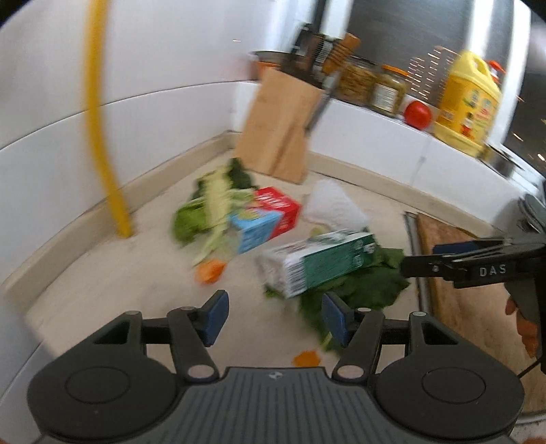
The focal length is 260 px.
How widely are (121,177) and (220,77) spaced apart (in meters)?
0.30

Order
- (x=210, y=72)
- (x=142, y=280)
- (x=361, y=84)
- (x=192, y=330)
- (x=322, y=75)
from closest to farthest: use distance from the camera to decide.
(x=192, y=330) → (x=142, y=280) → (x=322, y=75) → (x=210, y=72) → (x=361, y=84)

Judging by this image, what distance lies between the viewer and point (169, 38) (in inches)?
10.48

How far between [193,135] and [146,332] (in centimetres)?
44.8

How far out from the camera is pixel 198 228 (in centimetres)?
31.2

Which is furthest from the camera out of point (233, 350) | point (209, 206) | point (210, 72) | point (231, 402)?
point (210, 72)

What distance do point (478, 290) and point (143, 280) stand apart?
0.48 meters

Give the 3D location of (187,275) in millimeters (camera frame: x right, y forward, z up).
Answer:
(-99, 277, -43)

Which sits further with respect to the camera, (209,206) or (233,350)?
(209,206)

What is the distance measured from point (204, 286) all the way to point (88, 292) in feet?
0.46

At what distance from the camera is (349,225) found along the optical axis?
368 mm

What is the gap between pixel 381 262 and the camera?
0.32 metres

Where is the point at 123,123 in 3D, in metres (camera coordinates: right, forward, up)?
(-0.204, 0.275, 0.153)

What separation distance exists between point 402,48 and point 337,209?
1.638 ft

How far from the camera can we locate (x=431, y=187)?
1.645 ft

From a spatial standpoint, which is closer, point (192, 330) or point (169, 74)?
point (192, 330)

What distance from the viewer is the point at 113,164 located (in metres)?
0.29

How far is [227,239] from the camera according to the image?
0.32 metres

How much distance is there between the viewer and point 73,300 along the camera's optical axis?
0.21 meters

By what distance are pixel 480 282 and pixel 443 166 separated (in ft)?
1.51

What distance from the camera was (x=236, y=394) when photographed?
0.05 meters

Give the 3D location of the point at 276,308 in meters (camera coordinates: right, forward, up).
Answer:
(0.002, 0.265, -0.075)
